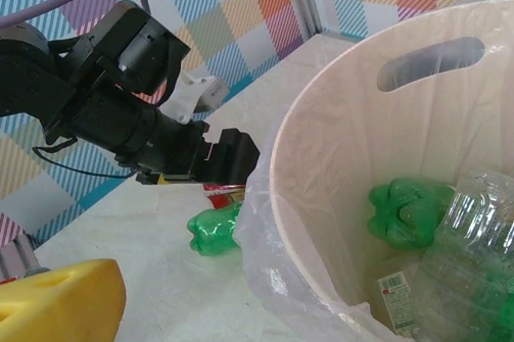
TCP lateral offset to the bin @ column 496, row 83:
Right: 6 inches
end effector approach distance the bin @ column 496, row 83:
10 inches
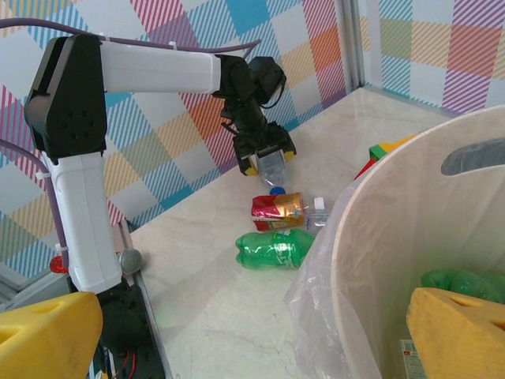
TCP lateral offset to the green bottle @ column 285, row 248:
Right: 2 inches
end effector approach distance the green bottle @ column 285, row 248:
13 inches
